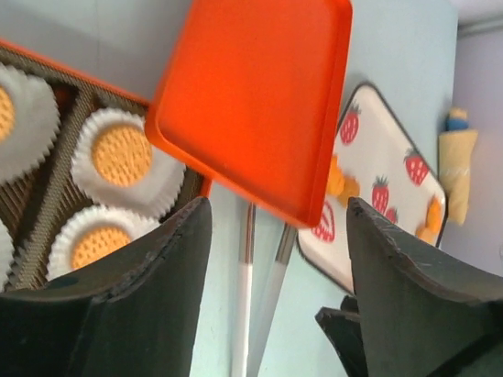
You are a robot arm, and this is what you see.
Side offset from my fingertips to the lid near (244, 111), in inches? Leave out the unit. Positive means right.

-1.4

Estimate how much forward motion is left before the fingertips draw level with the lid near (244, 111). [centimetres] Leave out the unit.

19.6

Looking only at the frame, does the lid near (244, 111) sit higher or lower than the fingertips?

higher

